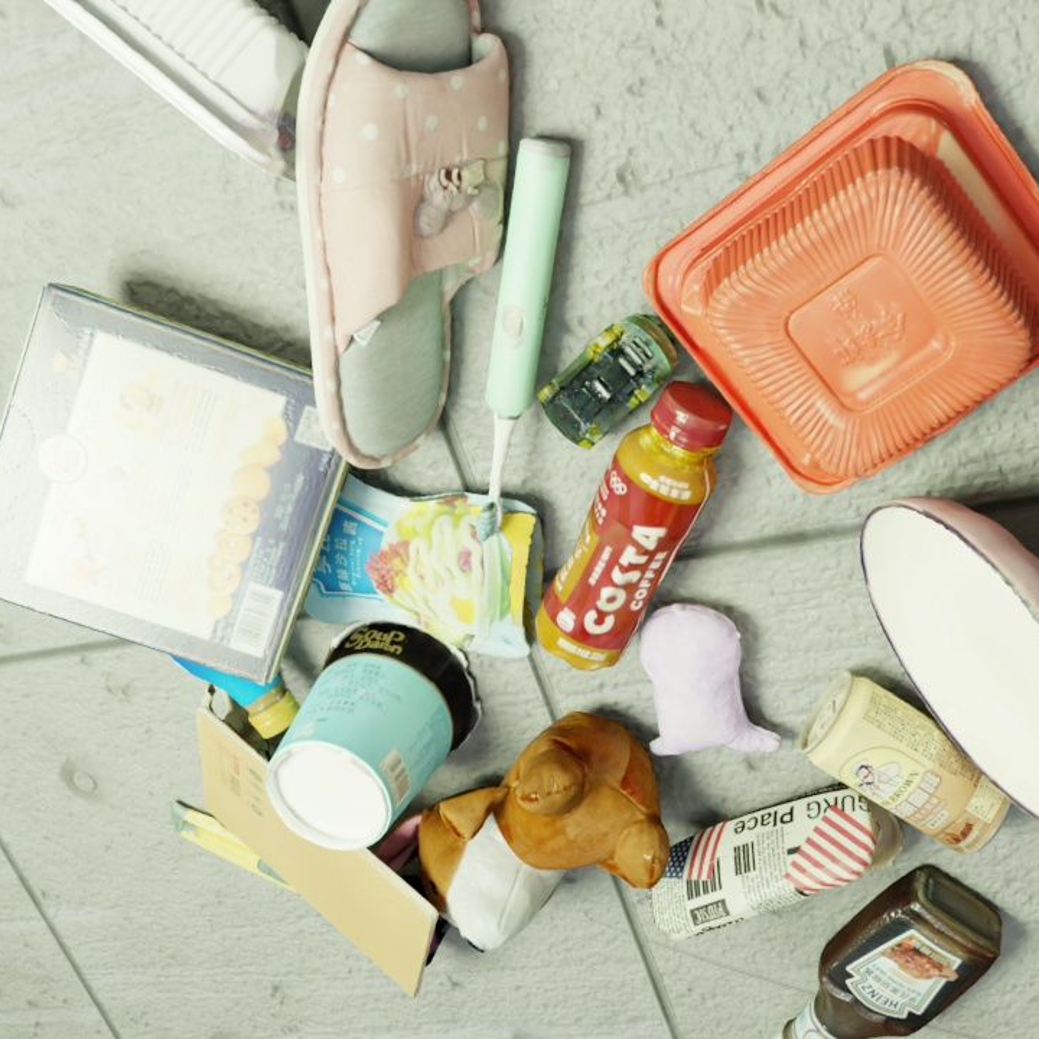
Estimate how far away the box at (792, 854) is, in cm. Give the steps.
Endpoints: (650, 902), (899, 822)
Actual span ~ 15.9 cm
Span in the image = sqrt((899 - 650)**2 + (902 - 822)**2) = 262 px
Focal length ~ 1320 px
Distance from the camera = focal length * actual span / span in the image = 1320 * 15.9 / 262 = 80.1 cm
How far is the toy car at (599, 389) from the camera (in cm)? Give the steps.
Endpoints: (557, 428), (667, 328)
Actual span ~ 8.0 cm
Span in the image = sqrt((667 - 557)**2 + (428 - 328)**2) = 149 px
Distance from the camera = focal length * actual span / span in the image = 1320 * 8.0 / 149 = 70.9 cm
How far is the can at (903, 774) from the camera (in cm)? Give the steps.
Endpoints: (815, 706), (1001, 821)
Actual span ~ 12.6 cm
Span in the image = sqrt((1001 - 815)**2 + (821 - 706)**2) = 219 px
Distance from the camera = focal length * actual span / span in the image = 1320 * 12.6 / 219 = 75.9 cm
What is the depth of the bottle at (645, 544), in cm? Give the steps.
Endpoints: (707, 386), (568, 665)
Actual span ~ 17.3 cm
Span in the image = sqrt((707 - 568)**2 + (665 - 386)**2) = 312 px
Distance from the camera = focal length * actual span / span in the image = 1320 * 17.3 / 312 = 73.2 cm
